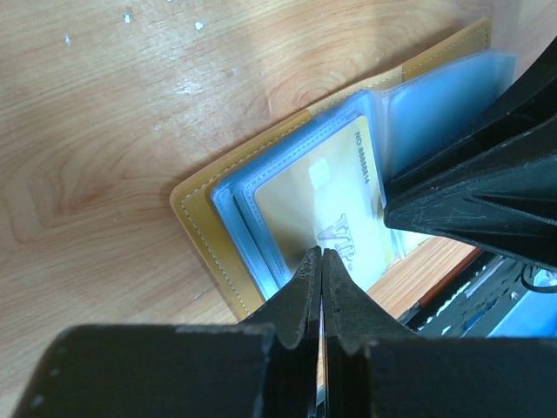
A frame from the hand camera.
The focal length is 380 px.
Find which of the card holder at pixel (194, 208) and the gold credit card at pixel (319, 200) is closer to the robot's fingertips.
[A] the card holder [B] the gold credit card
B
